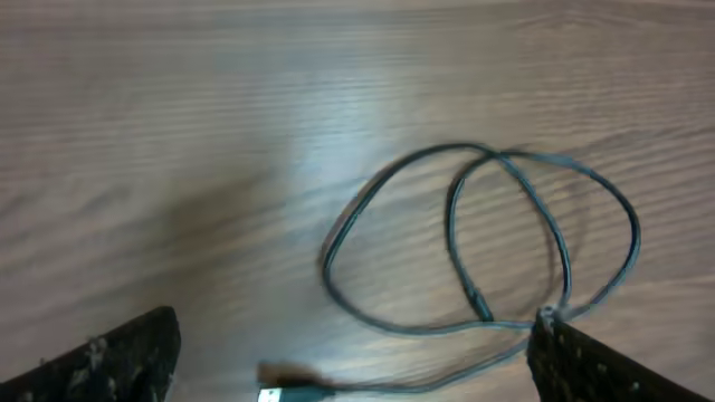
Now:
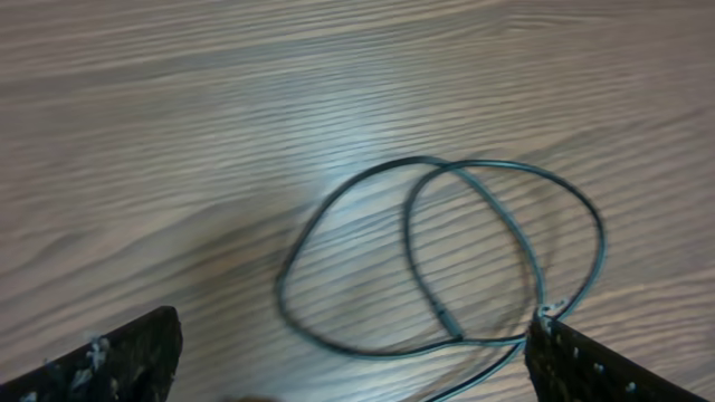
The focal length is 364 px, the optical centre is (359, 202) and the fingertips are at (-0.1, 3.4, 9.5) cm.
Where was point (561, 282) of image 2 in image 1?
[581, 276]
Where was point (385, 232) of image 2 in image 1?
[428, 213]
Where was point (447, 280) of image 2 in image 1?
[481, 265]
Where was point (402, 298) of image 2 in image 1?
[438, 278]
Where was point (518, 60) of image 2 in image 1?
[571, 56]
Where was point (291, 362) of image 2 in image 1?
[326, 331]
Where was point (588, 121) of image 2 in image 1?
[626, 123]
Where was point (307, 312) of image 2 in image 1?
[347, 285]
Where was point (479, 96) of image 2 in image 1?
[530, 88]
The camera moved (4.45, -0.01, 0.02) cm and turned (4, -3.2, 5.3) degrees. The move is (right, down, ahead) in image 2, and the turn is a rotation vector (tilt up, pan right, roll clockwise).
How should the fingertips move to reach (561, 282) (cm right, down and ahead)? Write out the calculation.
Same point in image 1: (581, 276)
Lens distortion: small
With the camera's turn undone = (581, 276) rotated by (-4, 3.2, -5.3) degrees = (621, 283)
Disparity in x = 621 - 561 = 60 px
Pixels from centre = 621 - 359 = 262 px
Depth = (focal length × move right - pixels from centre × move ahead) / disparity = (364 × 4.45 - 262 × 0.02) / 60 = (1619.8 - 5.24) / 60 = 1614.56 / 60 = 26.9 cm
Right of the camera ≈ 15.1 cm
Down from the camera ≈ 6.0 cm
Offset = (right, down, depth) - fingertips = (15.1, 6.0, 26.9) - (-0.1, 3.4, 9.5) = (15.2, 2.6, 17.4) cm
If I closed now, would that point be between the fingertips? no
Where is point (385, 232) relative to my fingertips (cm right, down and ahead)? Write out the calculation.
Same point in image 1: (428, 213)
Lens distortion: small
With the camera's turn undone = (428, 213) rotated by (-4, 3.2, -5.3) degrees = (452, 231)
Disparity in x = 452 - 385 = 67 px
Pixels from centre = 452 - 359 = 93 px
Depth = (focal length × move right - pixels from centre × move ahead) / disparity = (364 × 4.45 - 93 × 0.02) / 67 = (1619.8 - 1.86) / 67 = 1617.94 / 67 = 24.1 cm
Right of the camera = (x - centre x) × depth / focal length = (385 - 359) × 24.1 / 364 = 1.7 cm
Down from the camera = (y - centre y) × depth / focal length = (232 - 202) × 24.1 / 364 = 2.0 cm
Offset = (right, down, depth) - fingertips = (1.7, 2.0, 24.1) - (-0.1, 3.4, 9.5) = (1.8, -1.4, 14.6) cm
If I closed now, would that point be between the fingertips? no
